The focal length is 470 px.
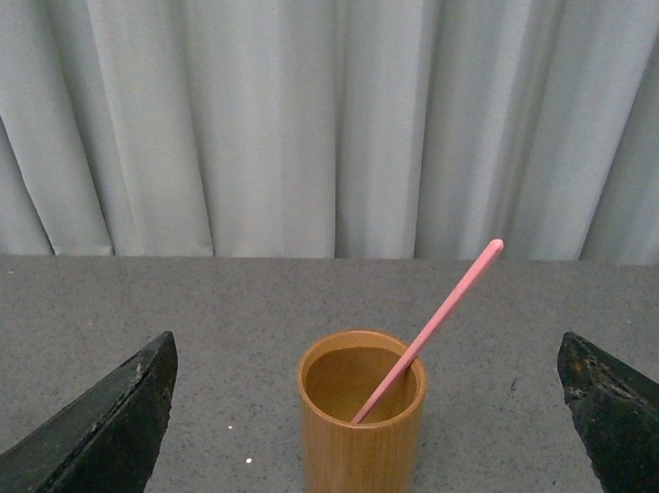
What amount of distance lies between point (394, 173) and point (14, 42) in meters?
0.449

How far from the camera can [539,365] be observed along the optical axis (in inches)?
18.73

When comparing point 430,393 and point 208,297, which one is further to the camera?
point 208,297

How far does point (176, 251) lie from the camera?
639 mm

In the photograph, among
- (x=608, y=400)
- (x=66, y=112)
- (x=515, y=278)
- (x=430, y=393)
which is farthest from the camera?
(x=515, y=278)

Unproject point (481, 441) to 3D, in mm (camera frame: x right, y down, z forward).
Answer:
(131, 168, 401)

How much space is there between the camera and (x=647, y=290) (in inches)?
23.31

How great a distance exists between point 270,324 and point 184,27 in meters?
0.350

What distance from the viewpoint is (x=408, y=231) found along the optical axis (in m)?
0.634

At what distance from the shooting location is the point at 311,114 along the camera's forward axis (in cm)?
53.9

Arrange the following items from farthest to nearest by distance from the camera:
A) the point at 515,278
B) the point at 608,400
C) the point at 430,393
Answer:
the point at 515,278 > the point at 430,393 > the point at 608,400

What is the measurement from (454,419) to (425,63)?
373mm

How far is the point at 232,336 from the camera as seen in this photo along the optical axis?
0.508 meters

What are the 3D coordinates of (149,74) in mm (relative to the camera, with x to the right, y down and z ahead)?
(-199, -190, 504)

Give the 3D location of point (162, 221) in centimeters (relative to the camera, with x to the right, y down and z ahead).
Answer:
(-22.1, -3.3, 60.8)

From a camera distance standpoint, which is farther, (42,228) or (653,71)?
(42,228)

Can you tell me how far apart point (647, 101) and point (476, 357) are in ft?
1.305

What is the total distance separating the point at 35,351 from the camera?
1.592ft

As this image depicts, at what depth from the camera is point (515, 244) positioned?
698 millimetres

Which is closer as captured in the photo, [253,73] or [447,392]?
[447,392]

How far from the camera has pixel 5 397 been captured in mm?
434

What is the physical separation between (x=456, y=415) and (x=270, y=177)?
0.346 metres

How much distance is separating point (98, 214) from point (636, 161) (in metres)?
0.727
